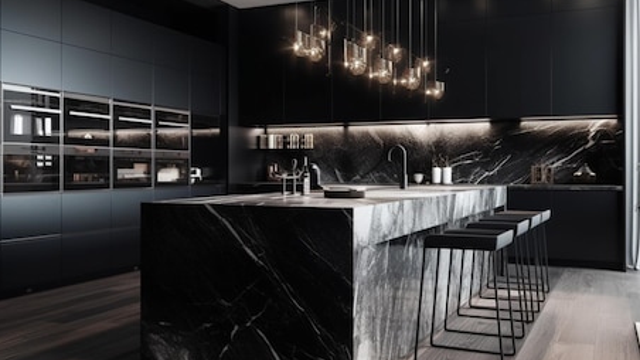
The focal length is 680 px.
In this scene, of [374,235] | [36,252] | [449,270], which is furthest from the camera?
[36,252]

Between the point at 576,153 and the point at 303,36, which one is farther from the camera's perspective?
the point at 576,153

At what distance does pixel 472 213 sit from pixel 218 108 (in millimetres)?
4143

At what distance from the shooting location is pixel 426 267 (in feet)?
14.7

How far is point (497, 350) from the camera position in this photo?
13.3 feet

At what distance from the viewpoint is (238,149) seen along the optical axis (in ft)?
28.9

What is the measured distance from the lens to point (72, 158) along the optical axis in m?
6.09

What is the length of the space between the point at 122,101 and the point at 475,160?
159 inches

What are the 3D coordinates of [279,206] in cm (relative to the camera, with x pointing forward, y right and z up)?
(325, -19, -13)

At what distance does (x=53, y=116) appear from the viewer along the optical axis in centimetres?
589

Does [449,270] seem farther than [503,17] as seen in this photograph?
No

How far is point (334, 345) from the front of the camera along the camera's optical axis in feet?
10.4

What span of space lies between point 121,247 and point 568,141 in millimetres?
4937

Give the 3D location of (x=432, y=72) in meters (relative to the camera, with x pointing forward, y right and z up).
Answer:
(7.62, 1.26, 1.20)

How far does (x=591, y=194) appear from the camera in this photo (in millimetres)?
7042

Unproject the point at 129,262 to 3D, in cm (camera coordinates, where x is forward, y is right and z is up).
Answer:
(694, -196, -85)

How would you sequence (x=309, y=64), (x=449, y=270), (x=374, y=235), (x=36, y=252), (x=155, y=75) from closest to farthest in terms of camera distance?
1. (x=374, y=235)
2. (x=449, y=270)
3. (x=36, y=252)
4. (x=155, y=75)
5. (x=309, y=64)

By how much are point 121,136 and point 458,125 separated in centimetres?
389

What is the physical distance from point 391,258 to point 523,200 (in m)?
3.96

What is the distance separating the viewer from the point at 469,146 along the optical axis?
8.02 meters

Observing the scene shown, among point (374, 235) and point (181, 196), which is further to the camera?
point (181, 196)

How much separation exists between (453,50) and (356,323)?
206 inches

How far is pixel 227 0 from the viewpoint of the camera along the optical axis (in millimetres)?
8457
